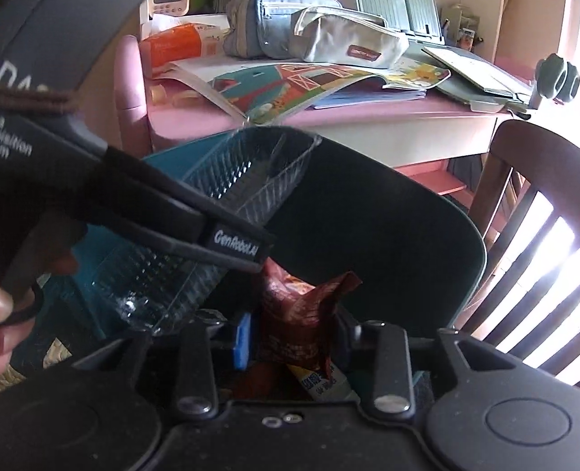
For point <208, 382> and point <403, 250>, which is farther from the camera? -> I think point <403, 250>.
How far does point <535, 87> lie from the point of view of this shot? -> I'd estimate 44.4 cm.
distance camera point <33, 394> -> The depth is 4.9 cm.
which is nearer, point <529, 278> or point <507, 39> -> Point <529, 278> sits closer.
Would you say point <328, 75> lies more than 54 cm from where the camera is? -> No
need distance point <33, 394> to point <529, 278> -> Estimated: 47.5 cm.
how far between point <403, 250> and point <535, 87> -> Looks like 49.1 cm.
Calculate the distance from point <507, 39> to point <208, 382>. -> ~131.6 cm
